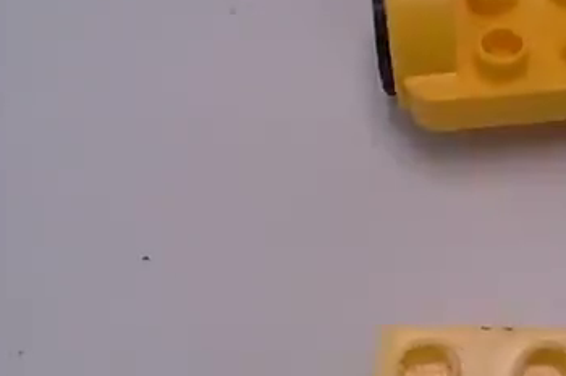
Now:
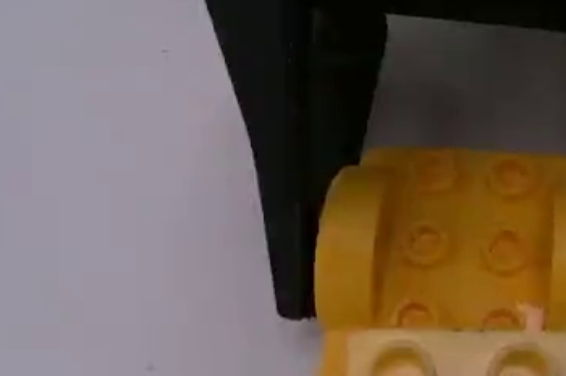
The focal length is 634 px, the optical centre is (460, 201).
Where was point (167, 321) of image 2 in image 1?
out of view
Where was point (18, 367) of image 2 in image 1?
[118, 27]
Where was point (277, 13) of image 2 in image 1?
out of view
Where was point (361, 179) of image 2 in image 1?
moved
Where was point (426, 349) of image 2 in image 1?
moved
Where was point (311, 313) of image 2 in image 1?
on the gripper
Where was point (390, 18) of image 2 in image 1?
out of view
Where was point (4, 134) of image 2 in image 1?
out of view
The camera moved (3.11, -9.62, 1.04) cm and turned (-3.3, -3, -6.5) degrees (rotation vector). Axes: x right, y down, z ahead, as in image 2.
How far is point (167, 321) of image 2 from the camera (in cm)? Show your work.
Same point in image 1: out of view, so can't triangulate
Estimated depth ≈ 14.4 cm
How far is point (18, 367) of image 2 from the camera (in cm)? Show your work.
Same point in image 1: (118, 27)
Lens distortion: too large to triangulate
Estimated depth ≈ 14.0 cm
